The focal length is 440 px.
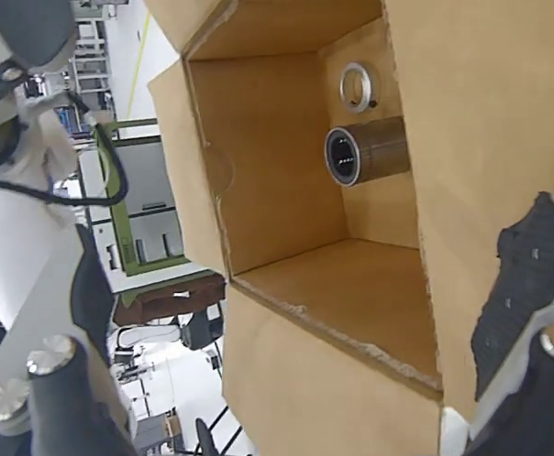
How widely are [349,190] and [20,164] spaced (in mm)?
337

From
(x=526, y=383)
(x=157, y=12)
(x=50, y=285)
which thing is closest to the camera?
(x=526, y=383)

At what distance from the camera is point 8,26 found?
197mm

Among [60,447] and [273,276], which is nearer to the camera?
[60,447]

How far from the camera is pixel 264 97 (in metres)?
0.50

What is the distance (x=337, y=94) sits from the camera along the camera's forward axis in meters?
0.48

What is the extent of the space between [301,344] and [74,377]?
9.40 inches

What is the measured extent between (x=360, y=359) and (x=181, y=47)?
0.32 metres

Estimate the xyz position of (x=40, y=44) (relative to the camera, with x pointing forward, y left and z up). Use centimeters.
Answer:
(19.6, 10.7, 8.2)

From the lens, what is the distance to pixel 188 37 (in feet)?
1.25

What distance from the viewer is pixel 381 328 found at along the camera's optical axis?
0.28 meters

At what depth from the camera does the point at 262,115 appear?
49.7 cm

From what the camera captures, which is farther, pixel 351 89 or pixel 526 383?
pixel 351 89

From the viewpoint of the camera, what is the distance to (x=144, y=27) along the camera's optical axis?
148.17 inches

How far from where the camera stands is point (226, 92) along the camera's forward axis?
48.0 cm

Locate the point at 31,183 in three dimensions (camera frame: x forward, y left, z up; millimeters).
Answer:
(317, 175, 31)

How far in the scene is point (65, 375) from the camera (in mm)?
78

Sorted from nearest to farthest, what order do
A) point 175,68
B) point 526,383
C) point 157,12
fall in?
point 526,383 → point 157,12 → point 175,68

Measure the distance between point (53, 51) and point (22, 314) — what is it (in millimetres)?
147

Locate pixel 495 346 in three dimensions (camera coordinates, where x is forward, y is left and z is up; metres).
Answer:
(0.082, -0.042, -0.024)

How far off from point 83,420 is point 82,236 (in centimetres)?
5.3

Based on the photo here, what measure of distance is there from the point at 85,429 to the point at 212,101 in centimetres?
44.0

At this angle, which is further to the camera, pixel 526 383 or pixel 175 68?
pixel 175 68
